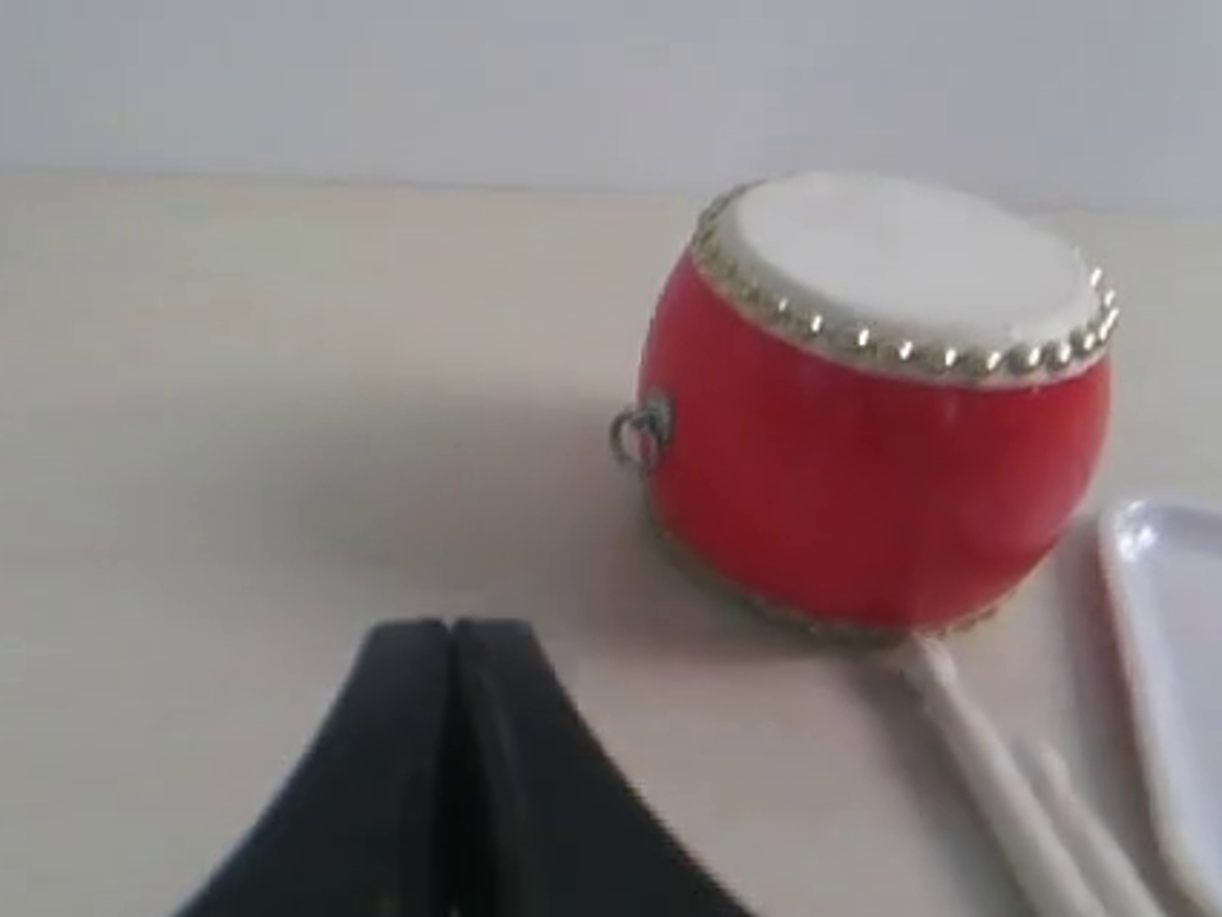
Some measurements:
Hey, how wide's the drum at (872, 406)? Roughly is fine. 13cm
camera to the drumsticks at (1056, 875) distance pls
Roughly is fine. 36cm
